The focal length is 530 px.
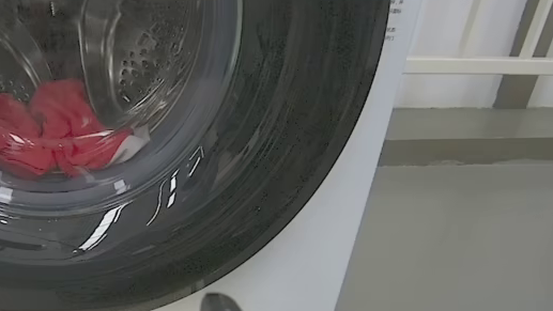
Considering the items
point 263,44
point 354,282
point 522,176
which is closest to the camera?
point 263,44

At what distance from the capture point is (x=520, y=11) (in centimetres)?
158.3

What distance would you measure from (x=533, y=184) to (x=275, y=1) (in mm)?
1191

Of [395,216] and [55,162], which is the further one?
[395,216]

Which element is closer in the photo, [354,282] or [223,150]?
[223,150]

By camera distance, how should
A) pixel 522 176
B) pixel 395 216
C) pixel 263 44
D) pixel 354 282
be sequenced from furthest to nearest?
1. pixel 522 176
2. pixel 395 216
3. pixel 354 282
4. pixel 263 44

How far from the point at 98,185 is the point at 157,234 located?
7.3 cm

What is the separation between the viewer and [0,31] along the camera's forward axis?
42.5 centimetres

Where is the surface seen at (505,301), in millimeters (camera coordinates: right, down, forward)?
(357, 239, 953)

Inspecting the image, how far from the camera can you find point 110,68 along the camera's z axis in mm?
467

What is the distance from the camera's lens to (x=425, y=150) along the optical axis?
146.3 cm

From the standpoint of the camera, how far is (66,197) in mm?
438

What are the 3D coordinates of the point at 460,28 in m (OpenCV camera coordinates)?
(0.440, -0.311, 1.540)

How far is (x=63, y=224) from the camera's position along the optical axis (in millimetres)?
413

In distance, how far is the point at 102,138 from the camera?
0.482 m

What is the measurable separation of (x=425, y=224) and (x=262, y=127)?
816 mm

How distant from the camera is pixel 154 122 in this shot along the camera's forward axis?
478 mm

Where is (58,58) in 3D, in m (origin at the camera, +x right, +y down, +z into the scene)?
(-0.192, -0.091, 0.455)

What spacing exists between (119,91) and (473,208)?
3.184 ft

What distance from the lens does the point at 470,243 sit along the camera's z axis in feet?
3.670

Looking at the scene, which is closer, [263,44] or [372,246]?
[263,44]

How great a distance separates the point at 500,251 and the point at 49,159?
2.948 ft

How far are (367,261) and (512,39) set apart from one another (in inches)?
34.97
